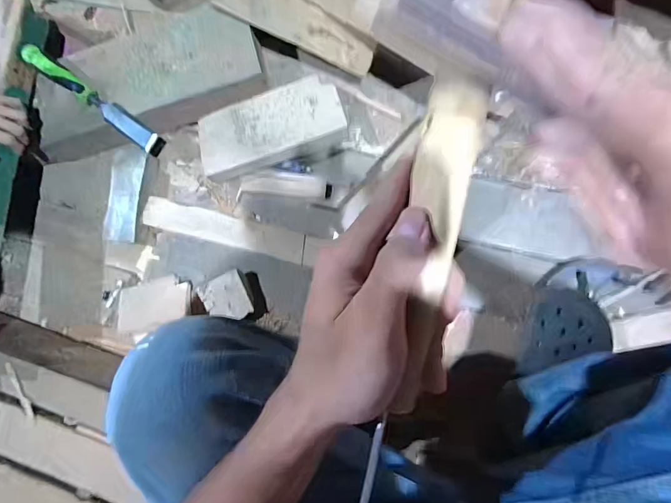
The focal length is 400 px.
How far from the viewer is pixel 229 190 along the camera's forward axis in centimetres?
71.6

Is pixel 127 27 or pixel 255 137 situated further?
pixel 127 27

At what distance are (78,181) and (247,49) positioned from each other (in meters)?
0.43

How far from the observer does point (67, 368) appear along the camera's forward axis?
646mm

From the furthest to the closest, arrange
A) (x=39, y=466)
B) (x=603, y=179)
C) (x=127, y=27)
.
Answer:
(x=127, y=27) > (x=39, y=466) > (x=603, y=179)

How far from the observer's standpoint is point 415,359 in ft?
0.59

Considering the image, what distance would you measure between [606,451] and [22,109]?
0.88 metres

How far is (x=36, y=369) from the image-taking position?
59.8 cm

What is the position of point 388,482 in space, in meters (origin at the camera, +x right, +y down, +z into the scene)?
(0.049, 0.212, 0.357)

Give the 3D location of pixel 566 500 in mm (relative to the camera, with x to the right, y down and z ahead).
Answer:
(193, 208, 325)

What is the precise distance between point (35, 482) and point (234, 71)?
0.73m

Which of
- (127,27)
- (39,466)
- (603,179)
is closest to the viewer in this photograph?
(603,179)

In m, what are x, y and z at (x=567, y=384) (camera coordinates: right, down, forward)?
(0.265, 0.153, 0.451)

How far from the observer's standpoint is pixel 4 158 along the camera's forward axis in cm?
62.8

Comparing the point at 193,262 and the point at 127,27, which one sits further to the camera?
the point at 127,27

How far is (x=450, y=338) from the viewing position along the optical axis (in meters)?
0.64

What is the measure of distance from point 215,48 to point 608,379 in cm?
71.9

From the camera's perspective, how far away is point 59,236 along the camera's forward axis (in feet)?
2.19

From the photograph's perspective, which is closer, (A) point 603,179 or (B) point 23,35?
(A) point 603,179

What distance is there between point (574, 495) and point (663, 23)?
751 mm

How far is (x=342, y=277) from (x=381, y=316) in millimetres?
25

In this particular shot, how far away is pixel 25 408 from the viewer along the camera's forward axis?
0.60 m

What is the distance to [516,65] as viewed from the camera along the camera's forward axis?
150mm
